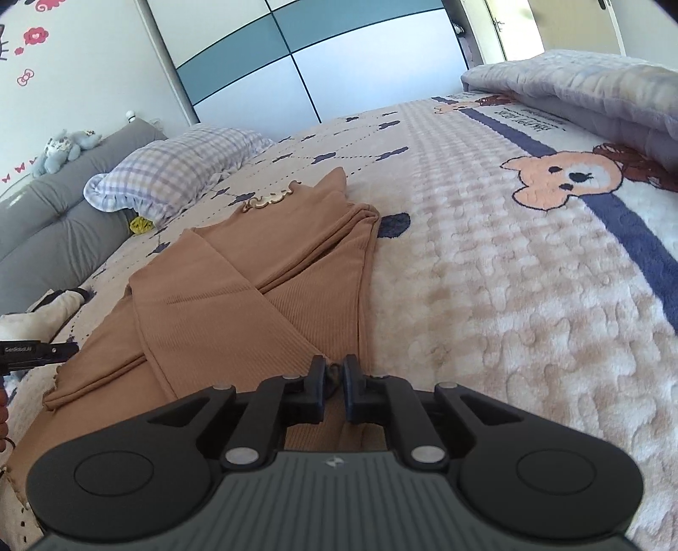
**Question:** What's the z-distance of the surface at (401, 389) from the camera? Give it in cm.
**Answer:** 8.8 centimetres

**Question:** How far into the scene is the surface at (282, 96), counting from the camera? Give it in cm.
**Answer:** 149.6 centimetres

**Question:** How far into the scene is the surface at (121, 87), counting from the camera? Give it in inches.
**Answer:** 43.5 inches

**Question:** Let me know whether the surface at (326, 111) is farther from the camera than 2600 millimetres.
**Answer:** no

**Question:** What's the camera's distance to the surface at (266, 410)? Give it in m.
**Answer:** 0.075 metres

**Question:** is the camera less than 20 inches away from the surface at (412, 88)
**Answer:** no

